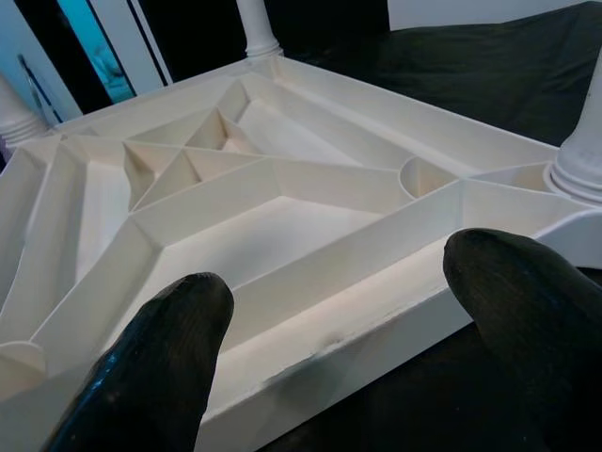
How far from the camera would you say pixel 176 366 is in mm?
71

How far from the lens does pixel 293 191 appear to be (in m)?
0.239

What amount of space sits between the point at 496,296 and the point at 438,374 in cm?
7.1

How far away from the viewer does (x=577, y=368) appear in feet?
0.198

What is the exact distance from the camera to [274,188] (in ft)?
0.791

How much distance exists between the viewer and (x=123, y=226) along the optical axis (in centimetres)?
20.8

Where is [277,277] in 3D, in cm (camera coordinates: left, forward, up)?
(1.0, 15.4, -2.3)

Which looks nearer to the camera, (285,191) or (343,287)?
(343,287)

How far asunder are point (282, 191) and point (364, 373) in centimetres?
13.5

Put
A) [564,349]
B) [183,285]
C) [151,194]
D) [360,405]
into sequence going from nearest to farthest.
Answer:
[564,349], [183,285], [360,405], [151,194]

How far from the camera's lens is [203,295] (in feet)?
0.285

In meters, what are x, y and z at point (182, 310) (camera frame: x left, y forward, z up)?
(0.025, 0.079, -0.018)

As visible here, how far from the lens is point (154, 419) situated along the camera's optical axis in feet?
0.207

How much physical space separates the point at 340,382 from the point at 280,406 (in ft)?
0.074

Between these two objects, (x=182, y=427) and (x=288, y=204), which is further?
(x=288, y=204)

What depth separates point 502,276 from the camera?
7.8 centimetres

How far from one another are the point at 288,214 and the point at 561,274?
171 mm

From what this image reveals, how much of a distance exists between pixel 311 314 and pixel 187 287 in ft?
0.297

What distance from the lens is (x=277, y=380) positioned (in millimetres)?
116

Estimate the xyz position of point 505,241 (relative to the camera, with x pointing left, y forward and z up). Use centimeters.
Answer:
(-4.5, 8.3, -0.4)

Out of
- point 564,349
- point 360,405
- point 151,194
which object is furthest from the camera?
point 151,194

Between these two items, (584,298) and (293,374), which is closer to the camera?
(584,298)
